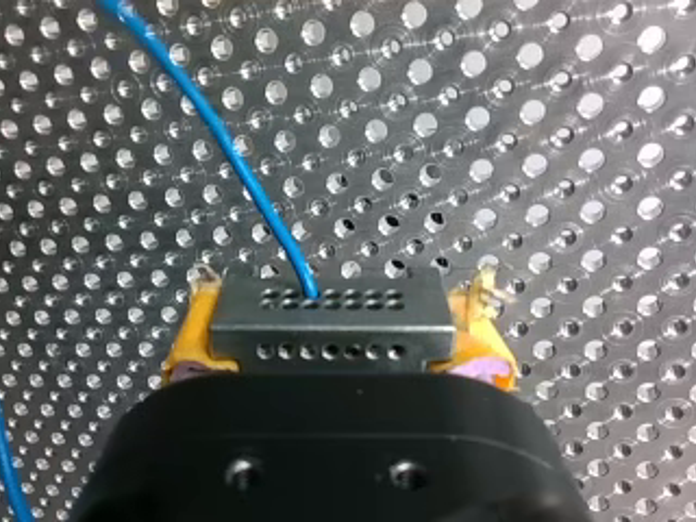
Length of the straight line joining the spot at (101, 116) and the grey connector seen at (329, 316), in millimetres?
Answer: About 223 millimetres.
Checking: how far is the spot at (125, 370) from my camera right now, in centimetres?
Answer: About 35.2 centimetres.
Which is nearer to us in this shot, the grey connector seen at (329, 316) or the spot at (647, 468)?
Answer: The grey connector seen at (329, 316).
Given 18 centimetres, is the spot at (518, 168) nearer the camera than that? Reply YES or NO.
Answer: NO.
